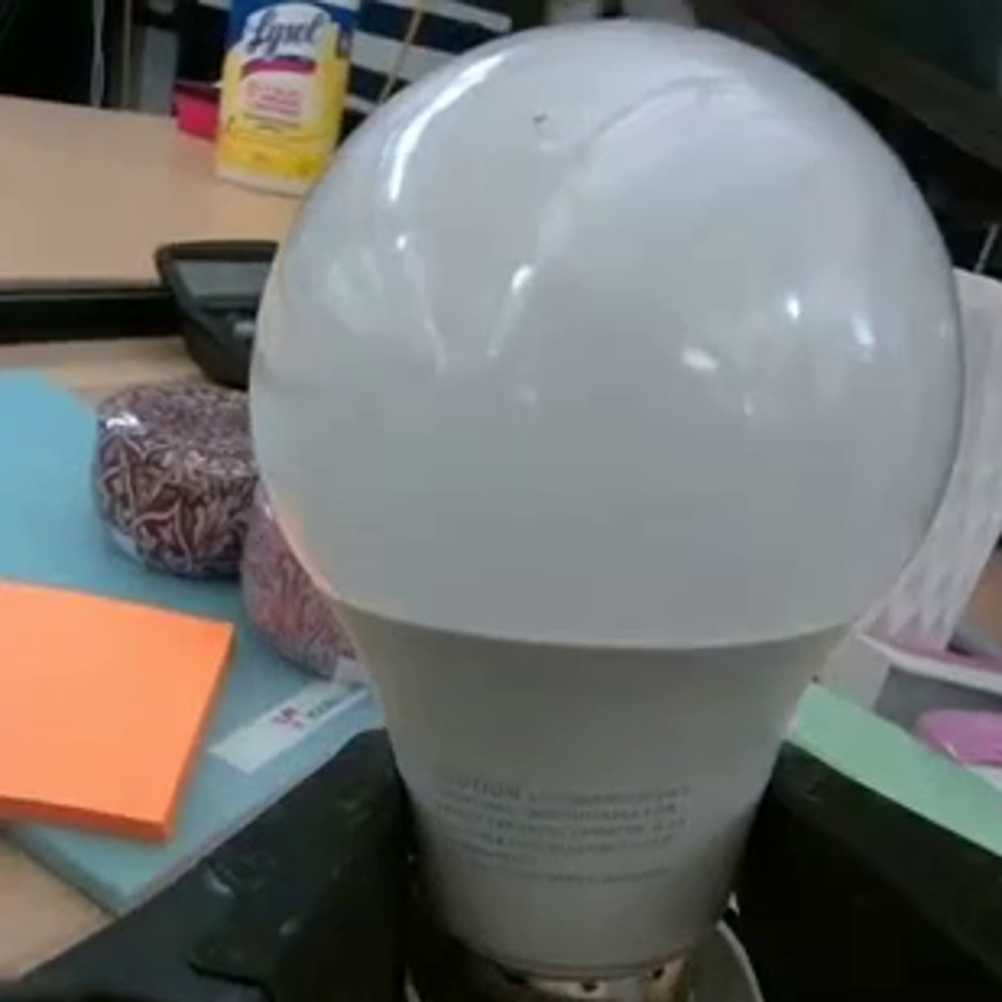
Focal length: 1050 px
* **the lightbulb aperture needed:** 1.9 in.
